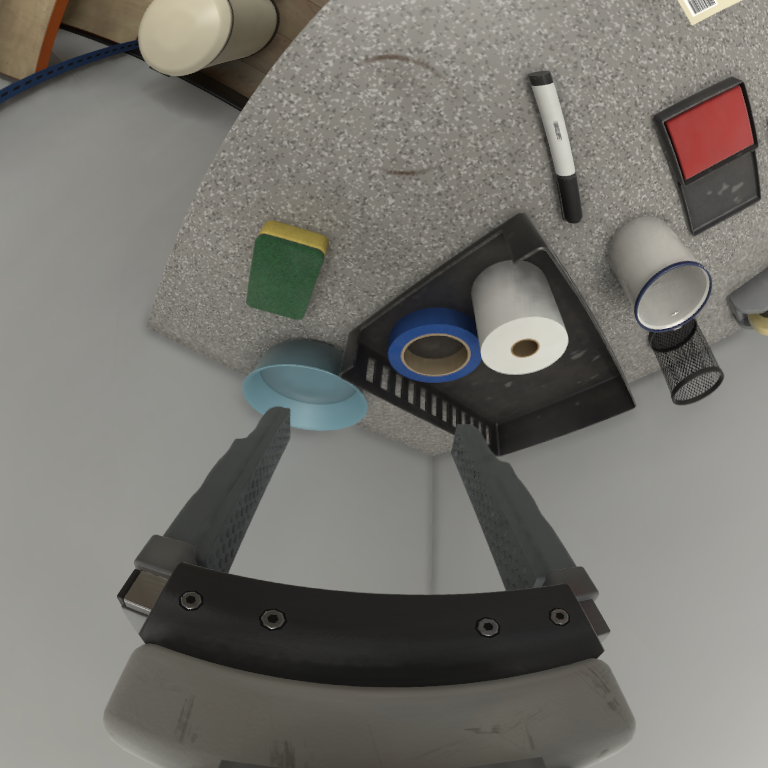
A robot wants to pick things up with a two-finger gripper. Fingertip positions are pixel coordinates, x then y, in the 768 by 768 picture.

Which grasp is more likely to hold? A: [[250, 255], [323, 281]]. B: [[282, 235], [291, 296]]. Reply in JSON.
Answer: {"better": "A", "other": "too_narrow"}

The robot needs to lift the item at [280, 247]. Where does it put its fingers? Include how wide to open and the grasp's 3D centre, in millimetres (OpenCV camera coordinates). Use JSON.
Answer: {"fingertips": [[247, 255], [327, 278]], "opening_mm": 86, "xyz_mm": [-97, -117, 322]}

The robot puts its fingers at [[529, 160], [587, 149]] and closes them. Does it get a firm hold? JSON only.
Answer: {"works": true}

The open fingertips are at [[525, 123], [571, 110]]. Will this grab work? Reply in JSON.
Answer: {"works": true}

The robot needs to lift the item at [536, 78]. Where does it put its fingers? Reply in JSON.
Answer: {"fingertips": [[536, 154], [578, 145]]}

